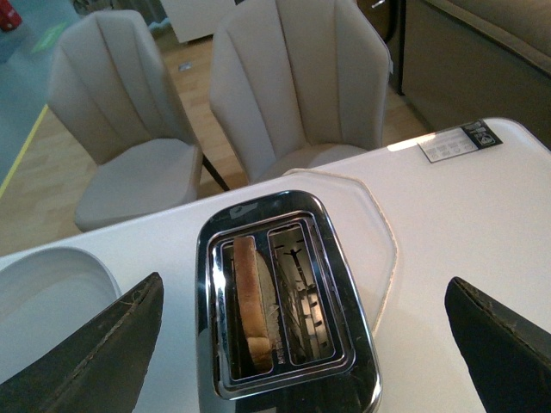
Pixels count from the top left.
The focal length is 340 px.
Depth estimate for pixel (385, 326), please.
476 millimeters

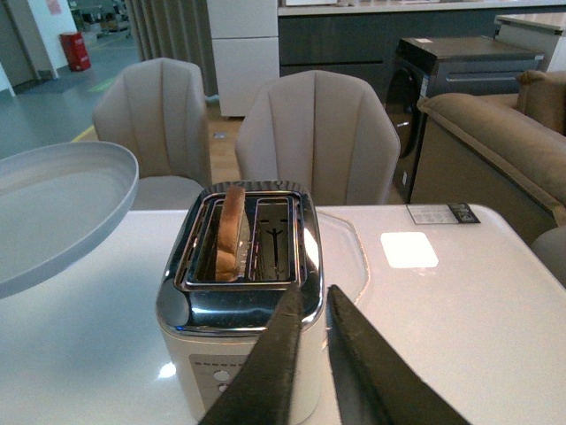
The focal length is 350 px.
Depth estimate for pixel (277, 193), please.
441 millimeters

